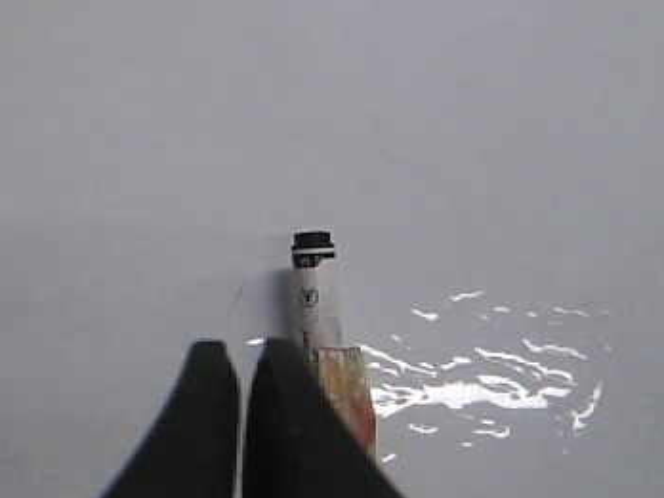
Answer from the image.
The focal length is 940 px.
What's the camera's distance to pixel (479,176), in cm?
36.3 centimetres
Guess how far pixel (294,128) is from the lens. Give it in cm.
35.6 centimetres
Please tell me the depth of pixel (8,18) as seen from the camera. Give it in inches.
13.5 inches
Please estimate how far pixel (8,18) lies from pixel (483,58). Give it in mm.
184 millimetres
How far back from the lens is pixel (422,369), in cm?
35.4 centimetres
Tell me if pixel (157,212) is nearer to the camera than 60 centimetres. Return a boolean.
True
